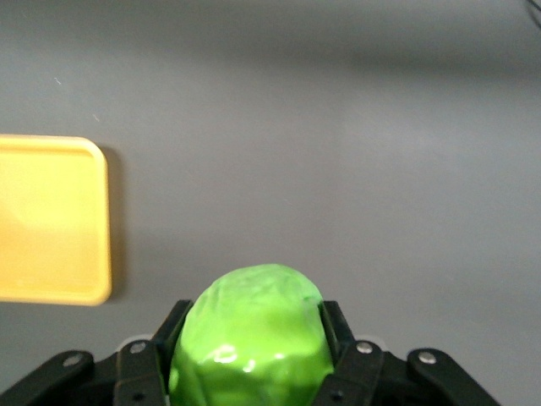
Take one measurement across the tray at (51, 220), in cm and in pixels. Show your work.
True size ≈ 27.6 cm
Edges: (55, 137), (55, 303)
Size in the image = 303 − 137 = 166 px
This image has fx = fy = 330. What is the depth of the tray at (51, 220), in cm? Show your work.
Depth = focal length × true size / size in the image = 330 × 27.6 / 166 = 54.9 cm
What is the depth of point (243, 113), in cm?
50.8
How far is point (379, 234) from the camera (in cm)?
52.7
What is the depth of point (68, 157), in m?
0.524
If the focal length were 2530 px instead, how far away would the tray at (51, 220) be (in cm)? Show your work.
Depth = focal length × true size / size in the image = 2530 × 27.6 / 166 = 420.7 cm
